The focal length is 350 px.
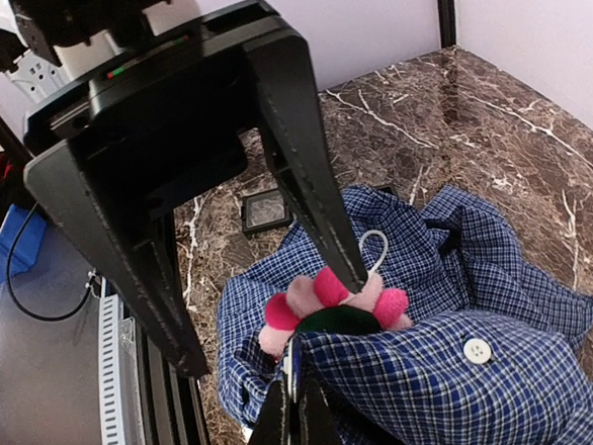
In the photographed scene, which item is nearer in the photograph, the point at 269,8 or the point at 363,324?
the point at 269,8

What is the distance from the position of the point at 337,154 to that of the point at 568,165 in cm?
36.8

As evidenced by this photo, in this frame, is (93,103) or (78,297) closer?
(93,103)

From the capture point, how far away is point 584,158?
15.68 inches

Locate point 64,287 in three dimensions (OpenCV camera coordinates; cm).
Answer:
(-41.3, 11.7, 51.6)

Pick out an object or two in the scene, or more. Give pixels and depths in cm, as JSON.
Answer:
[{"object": "brooch", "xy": [329, 293], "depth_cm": 15.3}]

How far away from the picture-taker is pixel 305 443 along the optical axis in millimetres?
63

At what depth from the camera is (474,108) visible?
20.89 inches

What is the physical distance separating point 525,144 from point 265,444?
1.824 feet

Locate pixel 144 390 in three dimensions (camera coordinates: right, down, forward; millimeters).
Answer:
(-186, 207, 363)

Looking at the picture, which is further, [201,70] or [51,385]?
[51,385]

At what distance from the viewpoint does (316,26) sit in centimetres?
62.7

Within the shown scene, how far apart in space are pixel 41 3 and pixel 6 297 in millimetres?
783

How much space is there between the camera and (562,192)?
379 mm

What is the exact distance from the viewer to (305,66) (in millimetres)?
98

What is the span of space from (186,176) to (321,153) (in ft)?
0.221

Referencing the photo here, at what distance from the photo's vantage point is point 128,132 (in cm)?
10.3

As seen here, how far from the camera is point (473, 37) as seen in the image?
25.02 inches
